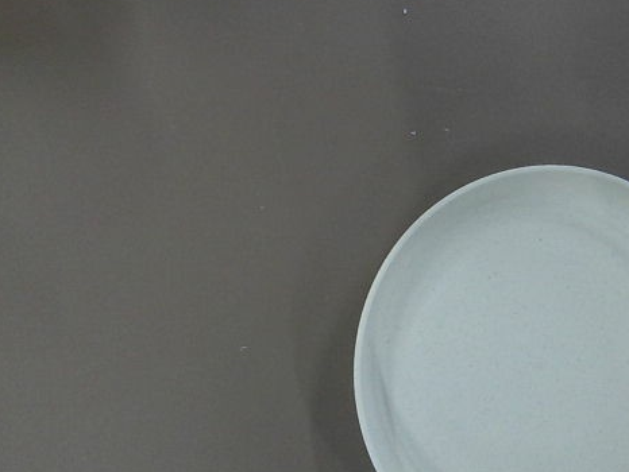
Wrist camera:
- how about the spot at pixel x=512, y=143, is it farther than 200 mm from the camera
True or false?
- true
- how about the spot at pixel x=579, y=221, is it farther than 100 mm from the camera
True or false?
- true
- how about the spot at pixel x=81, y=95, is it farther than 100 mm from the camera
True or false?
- true
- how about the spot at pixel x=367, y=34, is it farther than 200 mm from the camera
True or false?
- true
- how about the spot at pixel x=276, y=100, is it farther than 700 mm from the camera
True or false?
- false
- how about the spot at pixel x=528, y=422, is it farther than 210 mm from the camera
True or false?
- true
